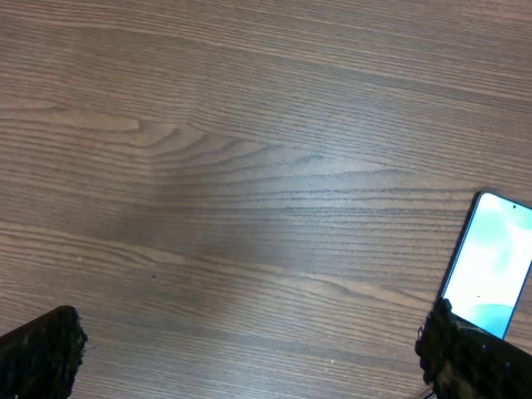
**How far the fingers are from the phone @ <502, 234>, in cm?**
approx. 36.5 cm

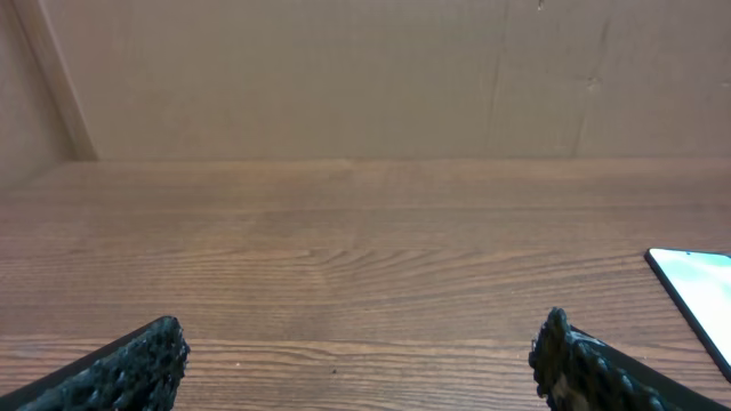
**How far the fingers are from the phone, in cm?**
approx. 40.0 cm

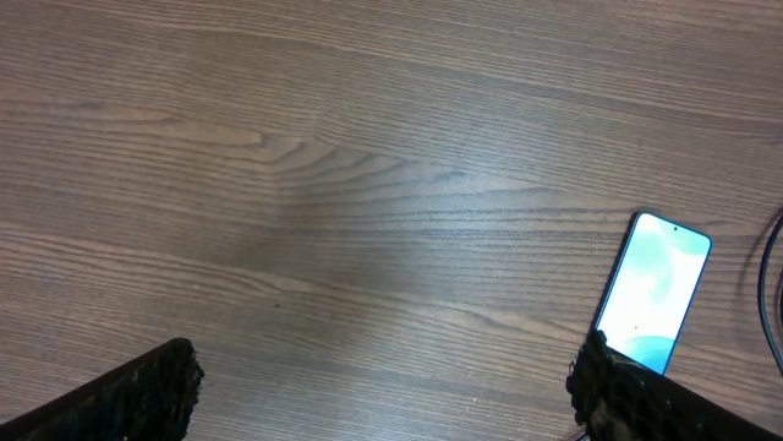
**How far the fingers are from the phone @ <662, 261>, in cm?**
approx. 36.5 cm

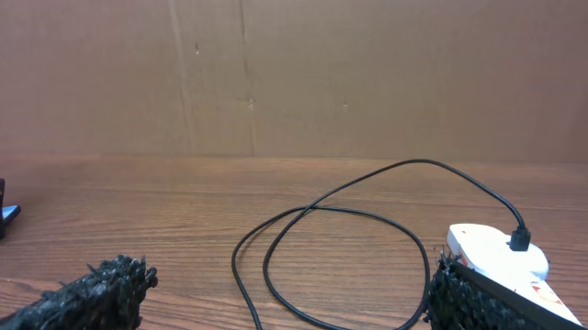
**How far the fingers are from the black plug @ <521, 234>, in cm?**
approx. 28.1 cm

